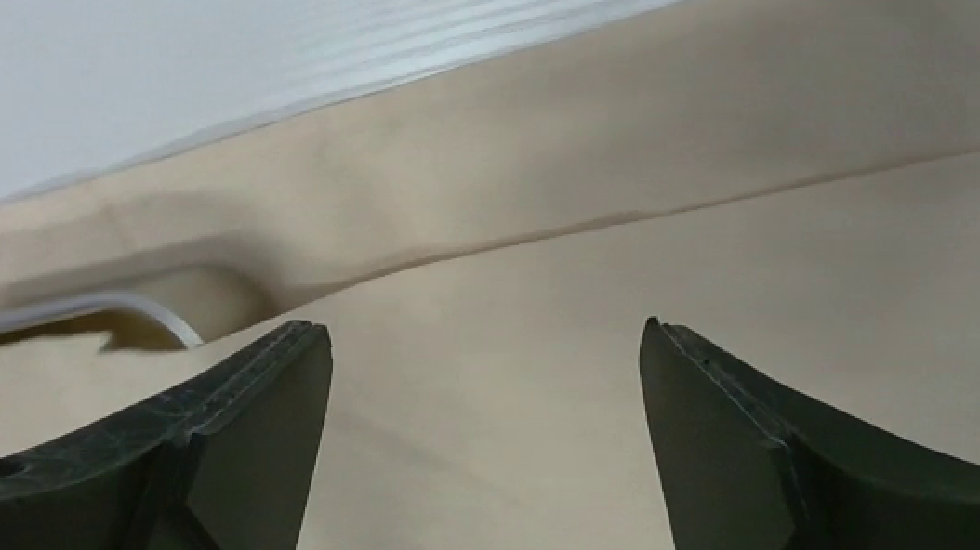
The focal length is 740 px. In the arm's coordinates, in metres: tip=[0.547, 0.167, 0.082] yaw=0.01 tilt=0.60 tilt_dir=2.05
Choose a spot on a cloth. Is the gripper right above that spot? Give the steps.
Cloth: pixel (638, 261)
Where the gripper would land: (543, 227)
Error right in the image ≈ 0.028 m
Error up in the image ≈ -0.007 m
Image right, in the arm's axes = (cos(yaw), sin(yaw)) = (cos(0.01), sin(0.01)) = (1.000, 0.010)
Image up, in the arm's axes = (-sin(yaw), cos(yaw)) = (-0.010, 1.000)
Move = error right * image right + error up * image up = 0.028 * (1.000, 0.010) + (-0.007) * (-0.010, 1.000) = (0.028, -0.007) m
Target = tip + move = (0.547, 0.167) + (0.028, -0.007) = (0.575, 0.160) m
Length of the move = sqrt(0.028^2 + (-0.007)^2) = 0.029 m
Lined up (within 0.02 m)? 0.029 >= 0.02, so no
